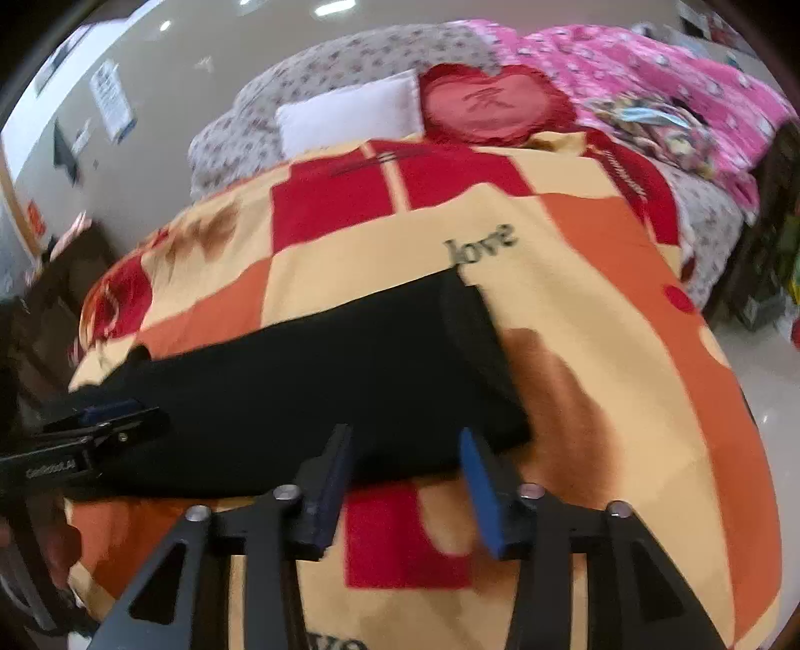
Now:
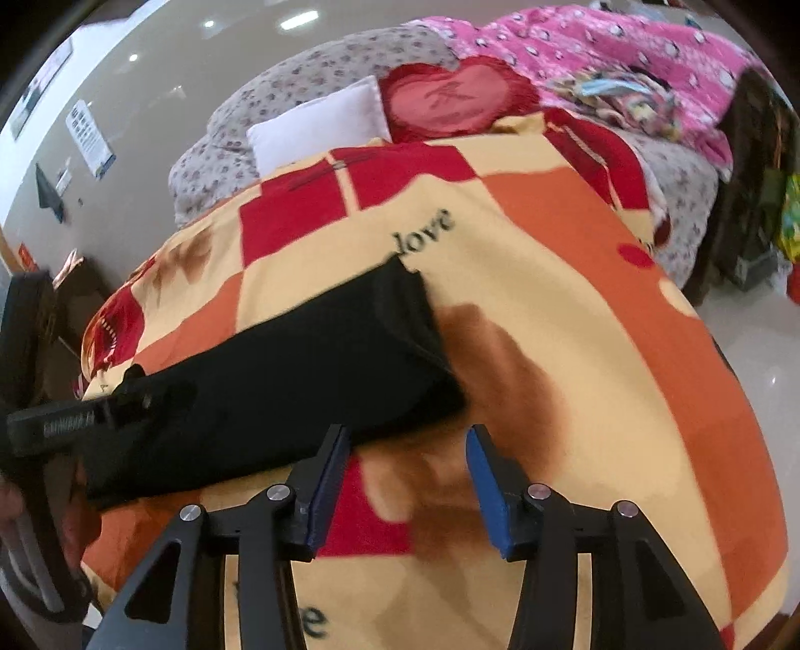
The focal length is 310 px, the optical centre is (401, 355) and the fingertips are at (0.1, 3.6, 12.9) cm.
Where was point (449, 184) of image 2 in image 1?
[507, 197]
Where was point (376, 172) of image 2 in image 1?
[429, 172]
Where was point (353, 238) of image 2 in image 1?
[400, 239]
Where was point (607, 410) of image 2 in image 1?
[656, 452]
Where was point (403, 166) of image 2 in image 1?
[458, 169]
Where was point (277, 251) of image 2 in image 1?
[313, 241]
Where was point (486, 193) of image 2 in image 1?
[542, 212]
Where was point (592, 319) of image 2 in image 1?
[651, 362]
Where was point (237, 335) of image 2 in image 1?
[265, 329]
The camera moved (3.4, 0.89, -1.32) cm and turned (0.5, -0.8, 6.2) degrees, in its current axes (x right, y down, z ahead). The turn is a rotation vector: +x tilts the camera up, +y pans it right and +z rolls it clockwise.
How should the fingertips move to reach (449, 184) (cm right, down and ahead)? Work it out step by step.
In image 1: (507, 197)
Lens distortion: too large to triangulate
Depth by eye ~ 22.3 cm
Right of the camera ~ 3.9 cm
Down from the camera ~ -13.9 cm
Offset = (right, down, depth) - fingertips = (3.9, -13.9, 22.3) - (0.1, 3.6, 12.9) = (3.8, -17.5, 9.4) cm
Between the fingers? no
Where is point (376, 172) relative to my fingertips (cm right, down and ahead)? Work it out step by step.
In image 1: (429, 172)
Lens distortion: too large to triangulate
Depth by eye ~ 26.8 cm
Right of the camera ~ -2.5 cm
Down from the camera ~ -18.1 cm
Offset = (right, down, depth) - fingertips = (-2.5, -18.1, 26.8) - (0.1, 3.6, 12.9) = (-2.6, -21.7, 13.9) cm
Between the fingers? no
